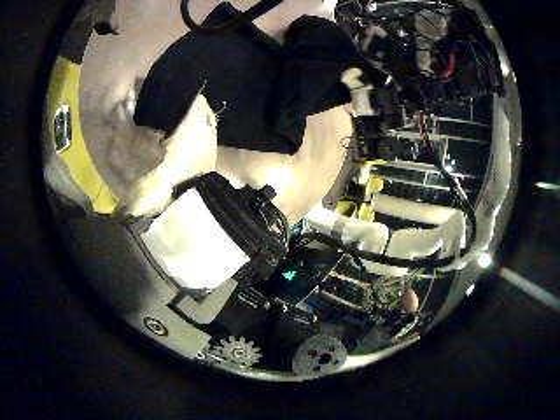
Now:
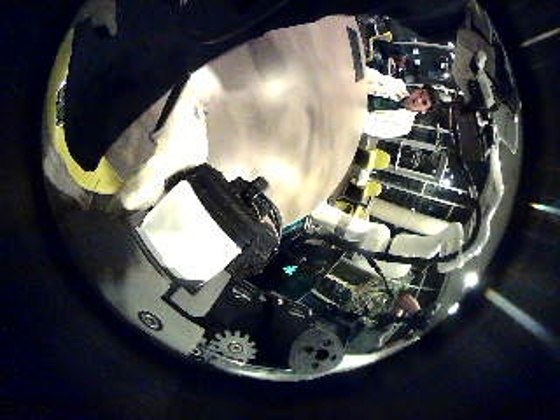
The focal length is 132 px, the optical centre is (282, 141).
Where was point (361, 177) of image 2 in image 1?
[361, 175]
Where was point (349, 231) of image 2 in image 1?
[345, 234]
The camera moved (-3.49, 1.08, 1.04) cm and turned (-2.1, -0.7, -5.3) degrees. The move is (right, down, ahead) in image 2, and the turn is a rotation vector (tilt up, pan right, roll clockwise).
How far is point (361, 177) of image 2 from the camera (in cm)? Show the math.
In image 1: (361, 175)
Lens distortion: too large to triangulate
Estimated depth ≈ 336.7 cm
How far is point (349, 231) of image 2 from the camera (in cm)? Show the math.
In image 1: (345, 234)
Lens distortion: too large to triangulate
Estimated depth ≈ 37.6 cm
